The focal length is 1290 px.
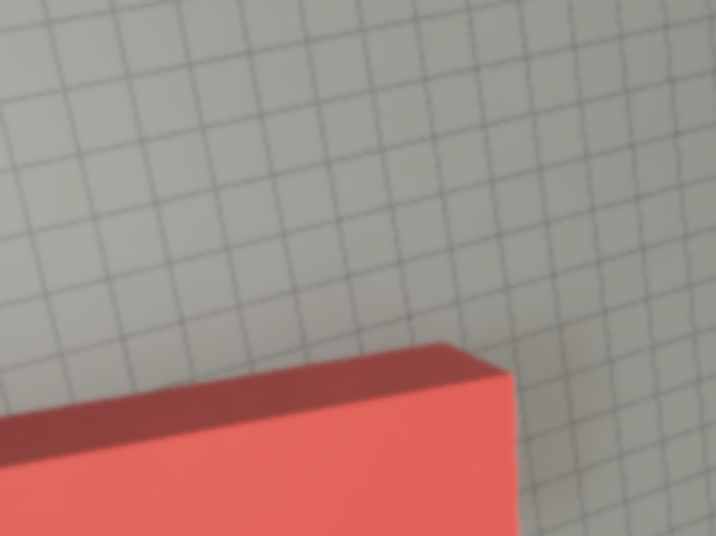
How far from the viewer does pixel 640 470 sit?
317 mm

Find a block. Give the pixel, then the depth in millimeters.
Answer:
[203, 521], 239 millimeters

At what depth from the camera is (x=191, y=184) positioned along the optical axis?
0.260 metres

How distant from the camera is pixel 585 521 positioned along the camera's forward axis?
0.313 meters

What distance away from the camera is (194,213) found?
0.261 meters

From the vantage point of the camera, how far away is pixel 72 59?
0.811 ft

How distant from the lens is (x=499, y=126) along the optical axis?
28.5 centimetres

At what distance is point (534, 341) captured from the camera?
0.979 ft
